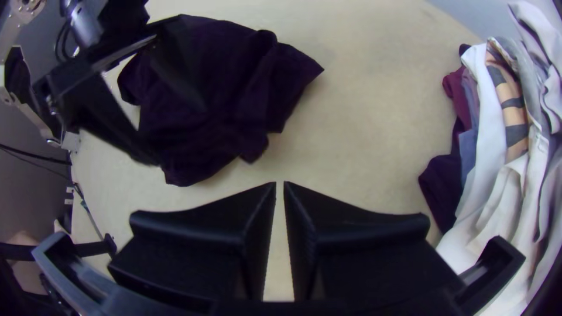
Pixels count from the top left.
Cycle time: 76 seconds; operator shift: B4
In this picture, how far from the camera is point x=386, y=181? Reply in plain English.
201 mm from the camera.
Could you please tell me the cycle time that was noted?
The cycle time noted was 76 seconds.
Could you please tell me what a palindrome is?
A palindrome is a word or phrase that reads the same forwards and backwards, such as "level".
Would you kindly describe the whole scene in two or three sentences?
The camera looks down past black gripper jaws at a pale tabletop. A crumpled dark purple cloth lies at the upper left, with another dark mechanical gripper over it. On the right is a stack of fabric in white, grey, maroon and other colours.
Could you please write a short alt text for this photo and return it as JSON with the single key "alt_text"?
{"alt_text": "Wrist camera view of black grippers over a pale table, with a crumpled dark cloth on the left and a pile of fabric items on the right."}
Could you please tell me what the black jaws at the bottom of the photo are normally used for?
Gripping and picking up objects.
